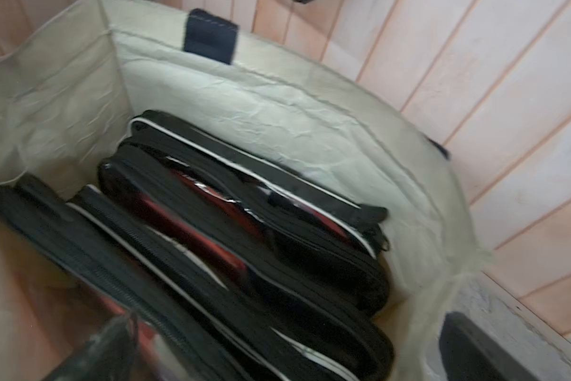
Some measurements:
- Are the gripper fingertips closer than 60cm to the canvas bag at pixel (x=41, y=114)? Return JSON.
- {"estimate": true}
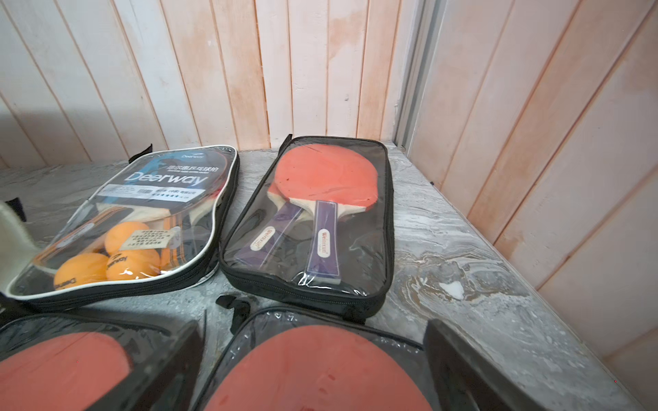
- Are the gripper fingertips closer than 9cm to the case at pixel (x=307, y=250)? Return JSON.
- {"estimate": false}
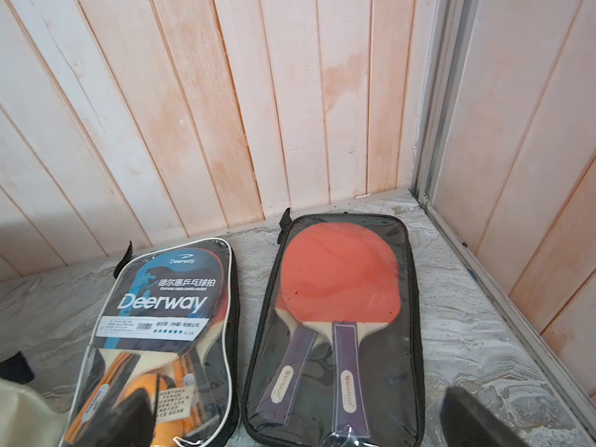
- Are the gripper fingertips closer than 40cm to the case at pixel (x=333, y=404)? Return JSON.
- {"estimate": true}
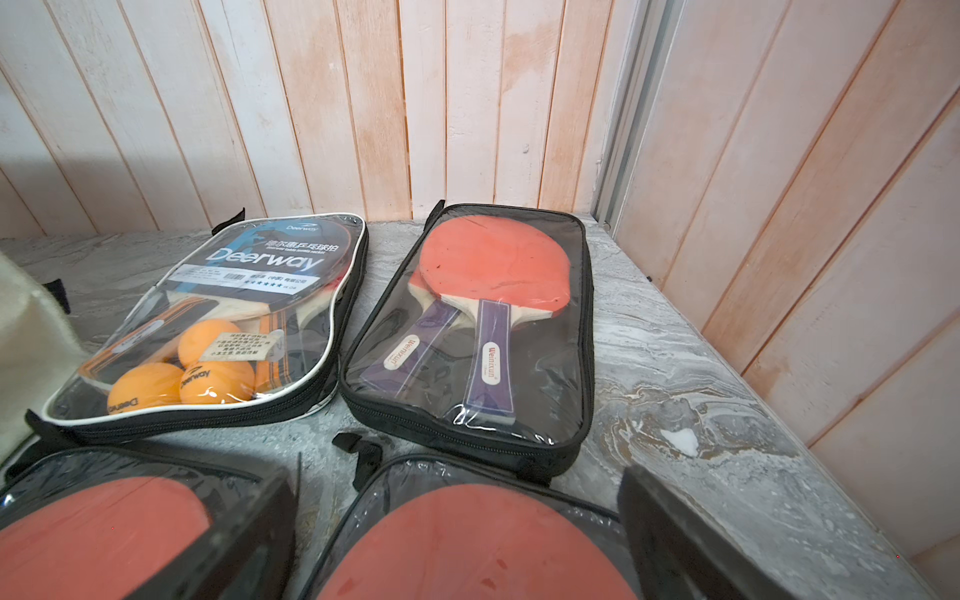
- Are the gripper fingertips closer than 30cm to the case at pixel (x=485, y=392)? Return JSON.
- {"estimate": true}
